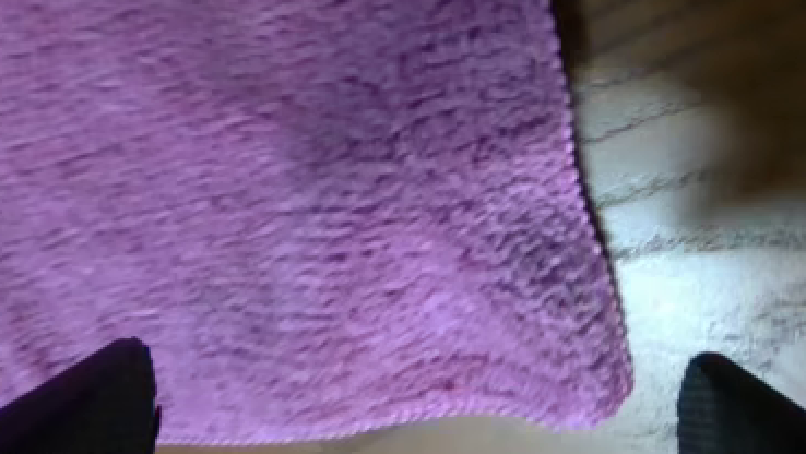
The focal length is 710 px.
Q1. Tell me the horizontal and vertical moves to align the end effector with the cloth at (147, 88).
A1. 50 mm left, 25 mm up

Q2. How far is the cloth at (147, 88) beyond where the jaws currently end, along the gripper axis?
A2. 53 mm

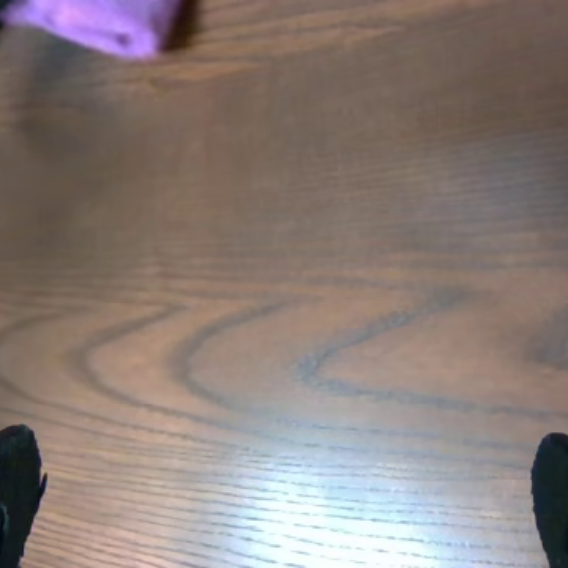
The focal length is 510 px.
Q3. Tell me the horizontal and vertical moves to align the end effector with the cloth at (117, 26).
A3. 130 mm left, 88 mm up

Q4. How far is the cloth at (117, 26) beyond where the jaws currently end, along the gripper axis?
A4. 366 mm

